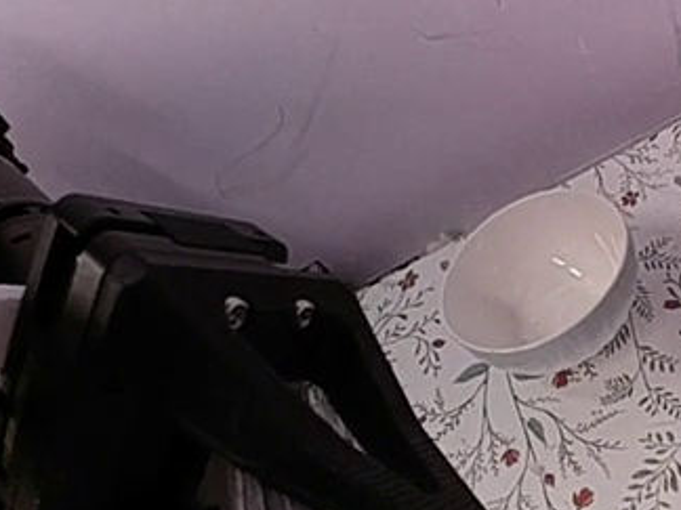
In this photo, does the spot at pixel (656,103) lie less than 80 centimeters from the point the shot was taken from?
Yes
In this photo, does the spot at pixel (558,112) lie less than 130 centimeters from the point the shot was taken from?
Yes
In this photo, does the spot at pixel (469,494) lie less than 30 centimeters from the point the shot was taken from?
Yes
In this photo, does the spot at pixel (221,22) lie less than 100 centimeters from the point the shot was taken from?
Yes
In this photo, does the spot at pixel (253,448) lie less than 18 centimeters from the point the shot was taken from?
Yes
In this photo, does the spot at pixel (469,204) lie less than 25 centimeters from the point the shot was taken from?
No
